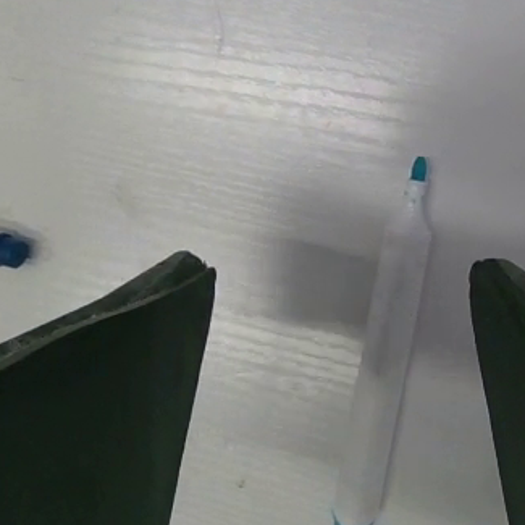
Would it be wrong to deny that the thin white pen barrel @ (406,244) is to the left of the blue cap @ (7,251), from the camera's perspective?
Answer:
no
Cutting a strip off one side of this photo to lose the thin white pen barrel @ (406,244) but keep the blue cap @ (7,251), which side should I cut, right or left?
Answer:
right
